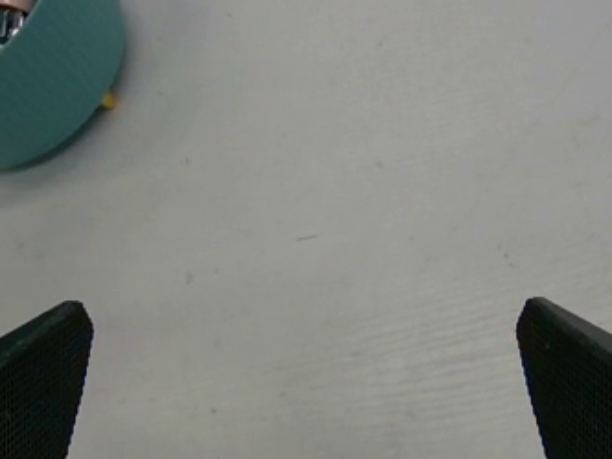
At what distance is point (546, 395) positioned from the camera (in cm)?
13.7

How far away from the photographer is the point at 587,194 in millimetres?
338

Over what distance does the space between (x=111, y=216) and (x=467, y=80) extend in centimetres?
20.0

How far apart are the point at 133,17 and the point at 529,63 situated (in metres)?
0.231

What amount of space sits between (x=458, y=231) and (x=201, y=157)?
14.1 centimetres

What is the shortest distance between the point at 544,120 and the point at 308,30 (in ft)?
0.452

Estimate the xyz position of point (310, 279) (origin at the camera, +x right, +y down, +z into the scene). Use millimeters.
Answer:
(2, 24, 354)

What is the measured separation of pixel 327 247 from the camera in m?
0.357

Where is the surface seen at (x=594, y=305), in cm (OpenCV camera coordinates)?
(12.8, 3.4, 32.1)

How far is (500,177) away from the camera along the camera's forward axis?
350mm

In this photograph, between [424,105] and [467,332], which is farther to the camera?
[424,105]

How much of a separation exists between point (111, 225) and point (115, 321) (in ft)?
0.173

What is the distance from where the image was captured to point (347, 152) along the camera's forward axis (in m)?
0.372

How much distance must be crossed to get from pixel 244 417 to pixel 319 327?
0.054 meters

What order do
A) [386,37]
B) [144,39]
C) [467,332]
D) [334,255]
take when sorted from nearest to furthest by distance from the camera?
1. [467,332]
2. [334,255]
3. [386,37]
4. [144,39]

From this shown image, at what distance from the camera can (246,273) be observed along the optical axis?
0.362 meters

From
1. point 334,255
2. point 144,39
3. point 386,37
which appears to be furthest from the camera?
point 144,39

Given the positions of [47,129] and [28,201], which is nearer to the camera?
[47,129]

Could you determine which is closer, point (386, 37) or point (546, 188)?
point (546, 188)

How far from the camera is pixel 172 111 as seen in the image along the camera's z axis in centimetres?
40.4

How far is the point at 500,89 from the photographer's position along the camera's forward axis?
366 mm

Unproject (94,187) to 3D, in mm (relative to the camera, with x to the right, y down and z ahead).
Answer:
(-116, -23, 398)

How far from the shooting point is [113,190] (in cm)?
39.5
